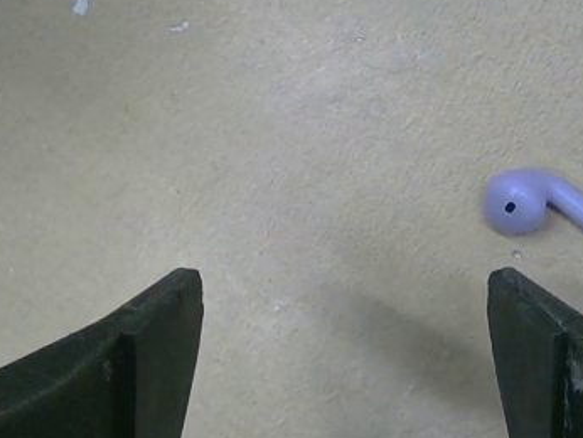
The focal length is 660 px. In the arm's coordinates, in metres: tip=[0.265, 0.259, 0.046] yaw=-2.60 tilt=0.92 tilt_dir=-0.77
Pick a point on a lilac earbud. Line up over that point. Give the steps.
Lilac earbud: pixel (519, 196)
Where the gripper would land: (385, 269)
Offset right in the image ≈ 0.036 m
Offset up in the image ≈ 0.019 m
Image right, in the arm's axes = (cos(yaw), sin(yaw)) = (cos(-2.60), sin(-2.60)) = (-0.857, -0.516)
Image up, in the arm's axes = (-sin(yaw), cos(yaw)) = (0.516, -0.857)
Move = offset right × image right + offset up × image up = 0.036 × (-0.857, -0.516) + 0.019 × (0.516, -0.857) = (-0.021, -0.035) m
Target = tip + move = (0.265, 0.259) + (-0.021, -0.035) = (0.244, 0.224) m
Distance to move = √((-0.021)² + (-0.035)²) = 0.041 m
Lined up already (within 0.02 m)? 0.041 ≥ 0.02, so no
